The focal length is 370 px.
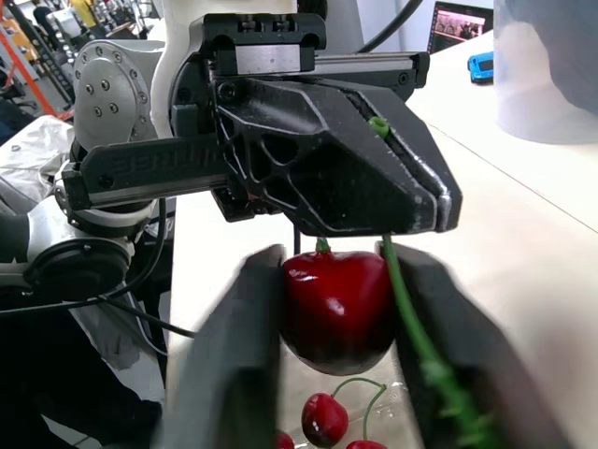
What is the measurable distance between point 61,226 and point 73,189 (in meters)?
0.180

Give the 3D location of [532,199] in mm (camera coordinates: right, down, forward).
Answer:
(225, -27, 347)

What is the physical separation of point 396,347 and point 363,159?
4.4 centimetres

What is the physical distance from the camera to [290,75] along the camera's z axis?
105 mm

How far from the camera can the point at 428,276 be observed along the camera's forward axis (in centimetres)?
7.1

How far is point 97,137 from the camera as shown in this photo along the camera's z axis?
0.200 m

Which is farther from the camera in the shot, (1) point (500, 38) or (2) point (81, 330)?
(2) point (81, 330)

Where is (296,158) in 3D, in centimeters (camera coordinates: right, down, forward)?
(0.0, -1.3, 7.0)

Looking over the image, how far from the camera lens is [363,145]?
6.3 centimetres

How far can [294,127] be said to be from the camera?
0.071 metres

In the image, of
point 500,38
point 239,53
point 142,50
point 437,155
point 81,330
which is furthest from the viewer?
point 81,330

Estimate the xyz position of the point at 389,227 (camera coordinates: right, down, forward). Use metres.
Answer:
(0.016, 0.000, 0.063)

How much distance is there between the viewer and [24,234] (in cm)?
25.2

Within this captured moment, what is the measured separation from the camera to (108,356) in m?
0.940

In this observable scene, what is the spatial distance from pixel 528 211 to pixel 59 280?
1.296ft

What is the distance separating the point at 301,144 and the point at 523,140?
1.475 ft

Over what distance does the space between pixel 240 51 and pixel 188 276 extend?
1.143 feet

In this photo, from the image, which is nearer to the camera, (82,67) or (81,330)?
(82,67)

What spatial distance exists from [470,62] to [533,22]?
0.781ft

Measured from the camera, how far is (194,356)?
6.2 cm

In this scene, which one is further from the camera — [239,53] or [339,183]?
[239,53]

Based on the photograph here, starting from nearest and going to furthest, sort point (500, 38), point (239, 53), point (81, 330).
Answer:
point (239, 53), point (500, 38), point (81, 330)

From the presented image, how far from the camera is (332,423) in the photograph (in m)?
0.227
